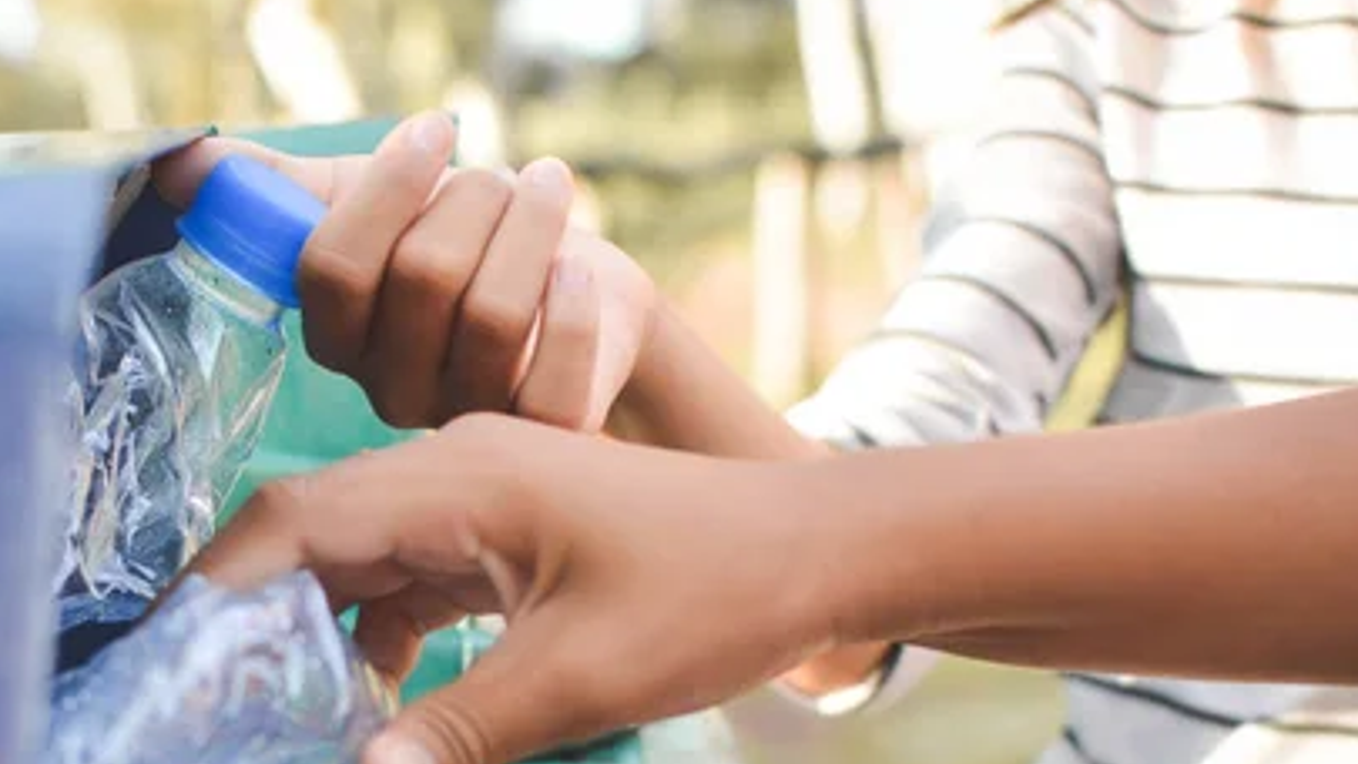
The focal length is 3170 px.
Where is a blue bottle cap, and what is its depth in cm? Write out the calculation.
Pixel: (253, 226)
Edge pixels: (212, 172), (293, 306)
Size in the image = sqrt((293 - 212)^2 + (306 - 172)^2) = 157 px
Physical size: about 3.0 cm
Depth = focal length * physical size / size in the image = 3170 * 3.0 / 157 = 60.6 cm
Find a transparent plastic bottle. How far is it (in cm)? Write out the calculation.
Pixel: (179, 387)
Edge pixels: (88, 621), (263, 165)
Size in the image = sqrt((263 - 88)^2 + (621 - 165)^2) = 488 px
Physical size: about 9.9 cm
Depth = focal length * physical size / size in the image = 3170 * 9.9 / 488 = 64.3 cm
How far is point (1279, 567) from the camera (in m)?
0.566
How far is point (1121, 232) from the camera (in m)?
0.790
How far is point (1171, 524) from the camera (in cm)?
56.3
